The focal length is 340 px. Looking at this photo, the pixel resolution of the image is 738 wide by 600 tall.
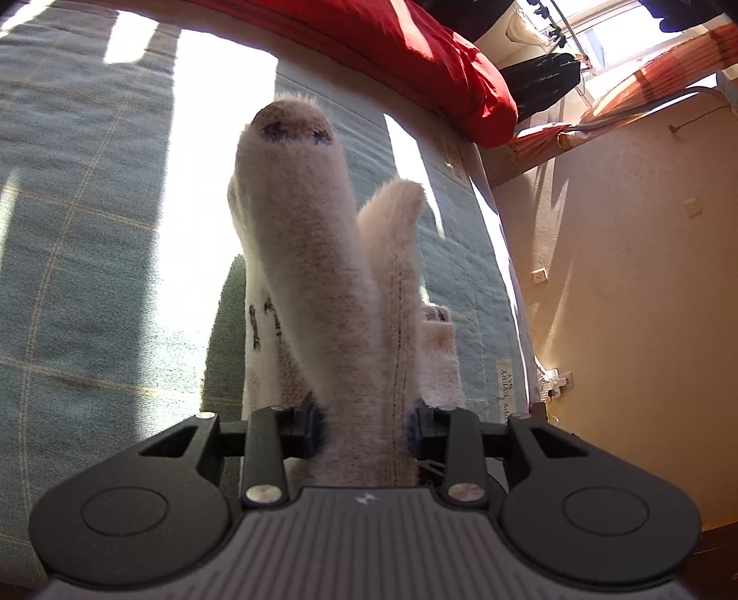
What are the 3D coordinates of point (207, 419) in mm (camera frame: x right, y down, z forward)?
(-45, 31, 88)

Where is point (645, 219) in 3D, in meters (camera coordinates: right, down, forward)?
(1.427, -0.473, 1.272)

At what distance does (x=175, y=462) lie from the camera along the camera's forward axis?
0.063m

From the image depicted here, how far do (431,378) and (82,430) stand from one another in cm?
38.4

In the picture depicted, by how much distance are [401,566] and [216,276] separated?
1.042ft

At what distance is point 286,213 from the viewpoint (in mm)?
109

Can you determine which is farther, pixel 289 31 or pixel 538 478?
pixel 289 31

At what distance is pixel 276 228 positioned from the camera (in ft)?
0.358

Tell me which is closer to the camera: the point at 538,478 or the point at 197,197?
the point at 538,478

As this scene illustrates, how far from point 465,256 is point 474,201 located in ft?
0.761

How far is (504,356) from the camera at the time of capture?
0.666 metres

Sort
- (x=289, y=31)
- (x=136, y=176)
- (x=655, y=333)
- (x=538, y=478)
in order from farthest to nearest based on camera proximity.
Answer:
1. (x=655, y=333)
2. (x=289, y=31)
3. (x=136, y=176)
4. (x=538, y=478)

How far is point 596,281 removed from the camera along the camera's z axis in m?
1.472

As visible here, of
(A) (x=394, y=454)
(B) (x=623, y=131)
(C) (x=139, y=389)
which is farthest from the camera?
(B) (x=623, y=131)

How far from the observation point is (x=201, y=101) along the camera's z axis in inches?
13.87

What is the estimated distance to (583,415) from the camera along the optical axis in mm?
1431

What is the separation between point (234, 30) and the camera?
1.390ft

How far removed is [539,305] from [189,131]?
1.804 m

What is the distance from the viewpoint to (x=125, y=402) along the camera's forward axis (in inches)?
8.64

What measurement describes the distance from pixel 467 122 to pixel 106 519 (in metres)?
1.045

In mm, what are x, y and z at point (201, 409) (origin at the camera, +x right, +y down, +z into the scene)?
(-140, 83, 263)

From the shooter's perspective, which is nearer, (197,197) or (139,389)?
(139,389)

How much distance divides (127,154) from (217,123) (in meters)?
0.133
